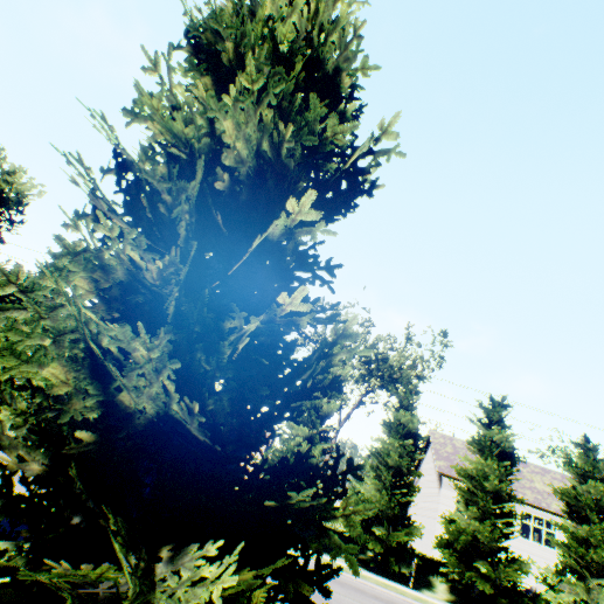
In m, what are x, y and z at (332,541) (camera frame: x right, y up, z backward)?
(0.29, -2.26, -3.54)

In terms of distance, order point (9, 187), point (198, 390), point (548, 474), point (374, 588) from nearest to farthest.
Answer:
point (198, 390)
point (9, 187)
point (374, 588)
point (548, 474)

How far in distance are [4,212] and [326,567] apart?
343 inches

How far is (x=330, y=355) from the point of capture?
4.17 m

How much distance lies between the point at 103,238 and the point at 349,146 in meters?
3.92

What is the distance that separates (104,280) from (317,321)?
7.17ft

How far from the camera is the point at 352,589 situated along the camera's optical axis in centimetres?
1403

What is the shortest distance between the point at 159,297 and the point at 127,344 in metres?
0.77

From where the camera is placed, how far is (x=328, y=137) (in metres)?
4.39

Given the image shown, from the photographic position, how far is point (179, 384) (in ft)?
11.7

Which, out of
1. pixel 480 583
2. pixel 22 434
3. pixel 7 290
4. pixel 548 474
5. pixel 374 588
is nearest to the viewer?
pixel 22 434

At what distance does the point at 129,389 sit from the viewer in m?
2.87

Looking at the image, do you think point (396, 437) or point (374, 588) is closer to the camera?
point (374, 588)

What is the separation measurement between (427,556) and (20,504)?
29851 millimetres

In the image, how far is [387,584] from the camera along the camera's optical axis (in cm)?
1729

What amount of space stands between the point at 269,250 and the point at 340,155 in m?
2.26

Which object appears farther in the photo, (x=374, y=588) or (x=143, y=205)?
(x=374, y=588)

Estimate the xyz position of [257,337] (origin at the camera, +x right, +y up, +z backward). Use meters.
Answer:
(-0.47, -0.38, -4.05)

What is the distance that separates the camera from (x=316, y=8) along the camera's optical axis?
4.78 metres

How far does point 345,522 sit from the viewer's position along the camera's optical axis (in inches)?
141

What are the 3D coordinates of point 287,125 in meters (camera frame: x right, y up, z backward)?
(-0.15, 1.93, -4.08)

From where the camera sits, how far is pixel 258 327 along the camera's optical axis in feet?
12.2

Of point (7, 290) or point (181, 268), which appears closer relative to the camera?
point (181, 268)
